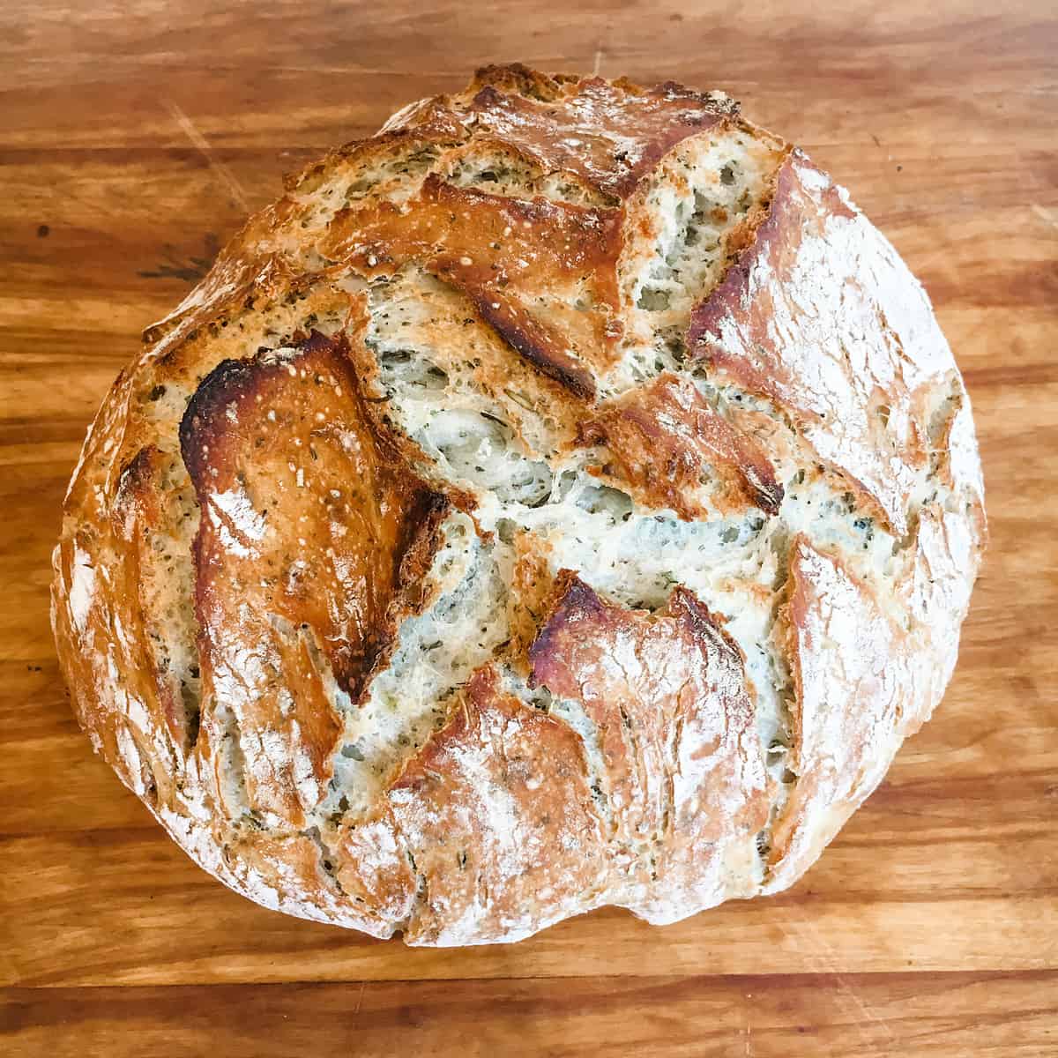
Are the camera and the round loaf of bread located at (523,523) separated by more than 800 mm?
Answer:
no
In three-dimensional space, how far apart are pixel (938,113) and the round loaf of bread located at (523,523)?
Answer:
24.2 cm
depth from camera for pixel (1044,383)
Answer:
47.7 cm
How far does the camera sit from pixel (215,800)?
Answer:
36.5 cm
